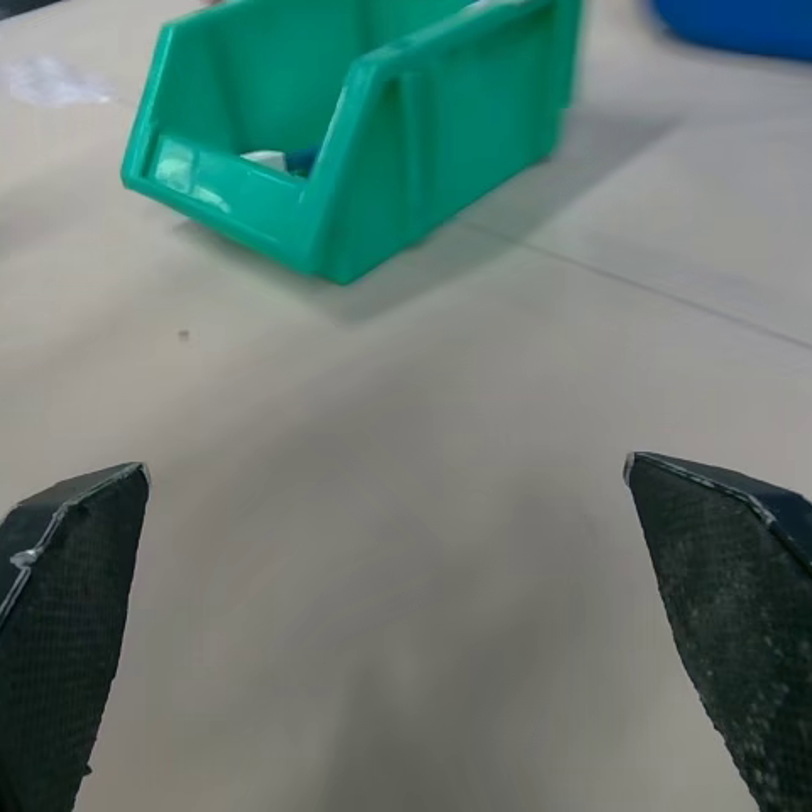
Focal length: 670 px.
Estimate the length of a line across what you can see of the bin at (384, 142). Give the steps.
Actual size ≈ 17.6 cm
Endpoints: (127, 142), (555, 142)
Size in the image = 555 − 127 = 428 px
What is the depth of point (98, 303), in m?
0.254
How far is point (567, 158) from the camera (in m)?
0.284
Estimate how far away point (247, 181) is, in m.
0.230
